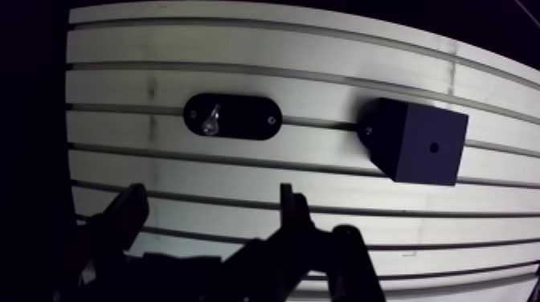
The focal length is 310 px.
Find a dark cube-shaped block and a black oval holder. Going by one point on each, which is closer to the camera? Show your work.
Dark cube-shaped block: pixel (411, 133), depth ≈ 26.0 cm
Black oval holder: pixel (237, 116), depth ≈ 31.2 cm
Comparison: 26.0 < 31.2
Closer: dark cube-shaped block
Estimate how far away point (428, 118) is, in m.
0.256
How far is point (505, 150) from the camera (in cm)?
34.1
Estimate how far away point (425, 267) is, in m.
0.381
